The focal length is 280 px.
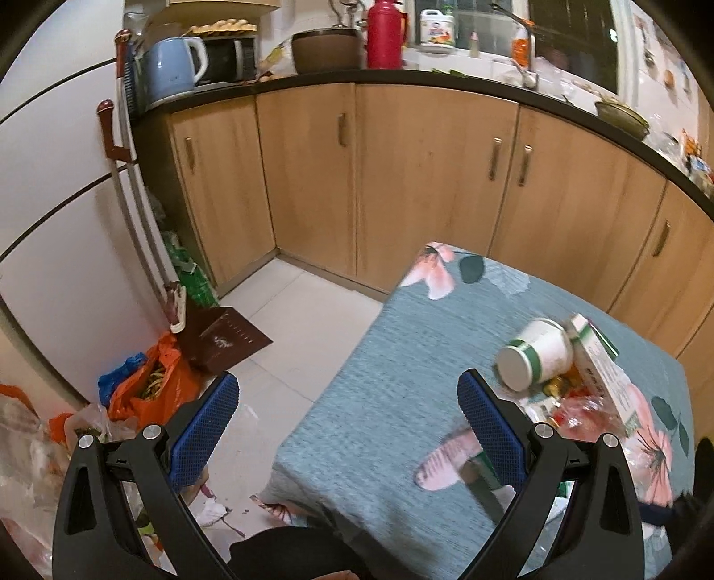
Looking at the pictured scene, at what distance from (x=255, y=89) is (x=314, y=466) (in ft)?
3.54

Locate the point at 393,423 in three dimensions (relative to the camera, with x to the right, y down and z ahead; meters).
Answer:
(0.041, 0.118, 0.241)

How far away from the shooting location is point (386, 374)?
0.925ft

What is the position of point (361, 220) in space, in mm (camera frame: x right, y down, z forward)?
(35, -256, 853)

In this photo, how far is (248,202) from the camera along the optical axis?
0.97 meters

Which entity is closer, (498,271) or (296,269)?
(498,271)

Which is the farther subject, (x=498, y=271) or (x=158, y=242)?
(x=158, y=242)

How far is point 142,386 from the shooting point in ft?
2.06

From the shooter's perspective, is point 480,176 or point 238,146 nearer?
point 480,176

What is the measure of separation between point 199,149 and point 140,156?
31.6 centimetres

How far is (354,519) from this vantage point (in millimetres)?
174

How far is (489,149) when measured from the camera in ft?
1.66

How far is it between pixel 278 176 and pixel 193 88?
0.48m

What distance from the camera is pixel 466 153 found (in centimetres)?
54.5

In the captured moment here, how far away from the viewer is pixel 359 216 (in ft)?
2.77

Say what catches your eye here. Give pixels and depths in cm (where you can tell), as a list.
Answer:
- brown dustpan-like box (223, 339): 89.1 cm
- cup (536, 353): 22.5 cm
- orange bag (156, 388)
- white fridge (54, 223)

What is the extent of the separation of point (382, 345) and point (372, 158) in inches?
23.31

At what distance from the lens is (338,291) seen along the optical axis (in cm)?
109.8
